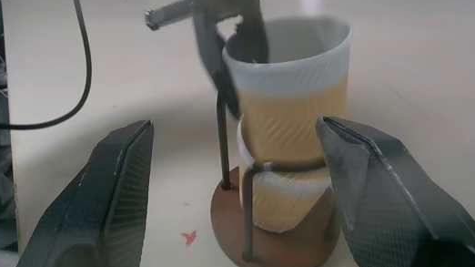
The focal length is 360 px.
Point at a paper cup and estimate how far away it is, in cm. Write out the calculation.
Pixel: (285, 93)
Edge pixels: (237, 90), (346, 90)
Span in pixels = 346 - 237 = 109 px
Physical span ~ 5.9 cm
Distance = focal length * physical span / span in pixels = 360 * 5.9 / 109 = 19.5 cm
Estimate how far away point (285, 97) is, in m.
0.184
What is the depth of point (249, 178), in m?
0.223
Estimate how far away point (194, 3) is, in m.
0.202
